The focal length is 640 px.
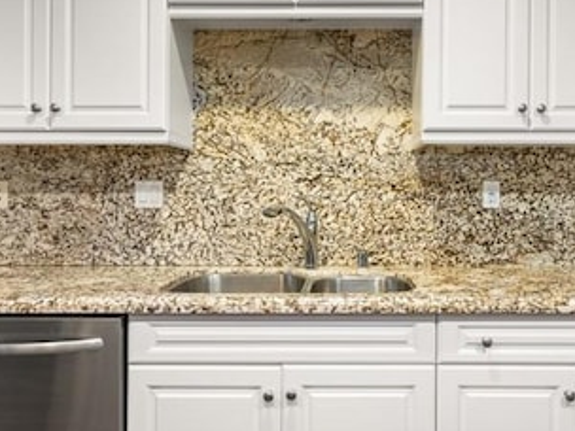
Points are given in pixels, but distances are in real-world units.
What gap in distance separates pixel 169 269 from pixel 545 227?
60.2 inches

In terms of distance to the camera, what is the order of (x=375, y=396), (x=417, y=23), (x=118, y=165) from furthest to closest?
1. (x=118, y=165)
2. (x=417, y=23)
3. (x=375, y=396)

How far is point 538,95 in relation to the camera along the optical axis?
2.16 m

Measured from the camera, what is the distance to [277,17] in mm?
2287

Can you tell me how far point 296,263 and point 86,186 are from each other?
915 millimetres

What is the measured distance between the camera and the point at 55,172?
107 inches

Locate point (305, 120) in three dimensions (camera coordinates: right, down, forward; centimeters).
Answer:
(8, -39, 262)

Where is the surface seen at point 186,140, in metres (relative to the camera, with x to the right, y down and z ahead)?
(-0.39, -0.29, 2.54)

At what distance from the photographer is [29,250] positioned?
9.01 feet

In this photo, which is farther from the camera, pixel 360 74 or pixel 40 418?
pixel 360 74

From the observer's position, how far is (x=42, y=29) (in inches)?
91.6

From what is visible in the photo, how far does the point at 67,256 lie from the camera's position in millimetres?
2728

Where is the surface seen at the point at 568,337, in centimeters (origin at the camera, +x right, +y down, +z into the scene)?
(85, 37, 187)

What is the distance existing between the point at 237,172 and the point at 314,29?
0.67 meters

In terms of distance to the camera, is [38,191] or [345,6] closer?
[345,6]

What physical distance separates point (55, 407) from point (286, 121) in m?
1.33

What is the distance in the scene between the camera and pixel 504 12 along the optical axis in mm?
2153

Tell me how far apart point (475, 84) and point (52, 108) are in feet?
4.90

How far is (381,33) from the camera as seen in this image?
2563 millimetres

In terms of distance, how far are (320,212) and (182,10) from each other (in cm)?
94

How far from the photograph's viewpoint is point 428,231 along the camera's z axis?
8.42ft

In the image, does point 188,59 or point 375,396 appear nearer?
point 375,396

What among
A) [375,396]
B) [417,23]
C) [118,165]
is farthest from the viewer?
[118,165]
